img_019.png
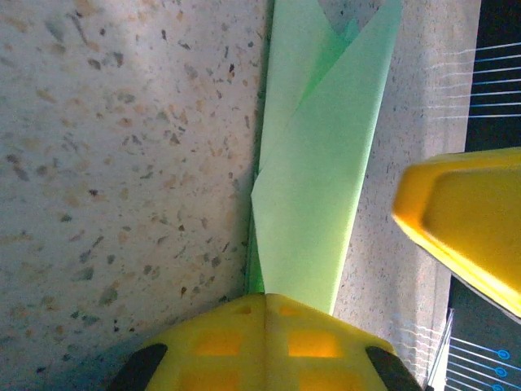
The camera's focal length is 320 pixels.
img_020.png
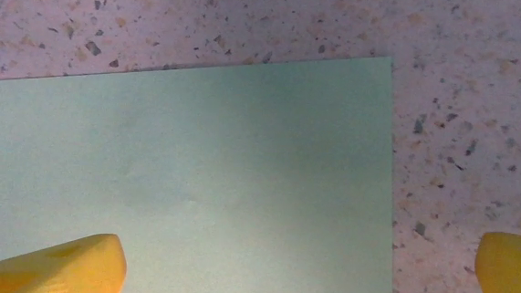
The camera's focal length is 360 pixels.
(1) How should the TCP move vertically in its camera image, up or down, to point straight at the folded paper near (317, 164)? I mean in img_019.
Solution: Go up.
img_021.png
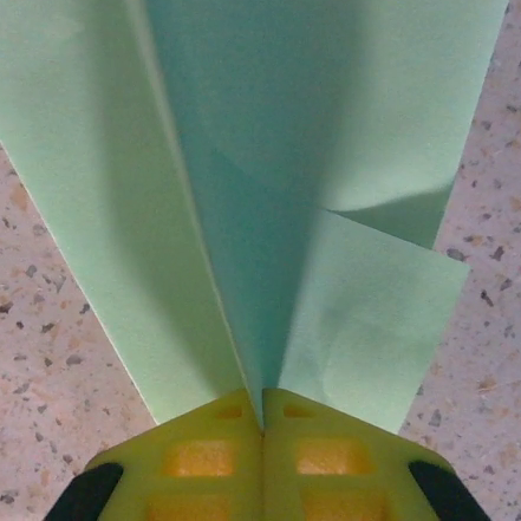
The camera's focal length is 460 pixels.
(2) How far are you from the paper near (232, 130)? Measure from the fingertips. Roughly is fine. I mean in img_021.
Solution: Distance is 2 in.
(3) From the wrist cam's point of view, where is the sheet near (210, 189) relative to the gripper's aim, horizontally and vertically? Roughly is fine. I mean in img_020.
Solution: The offset is 1 in left and 0 in up.
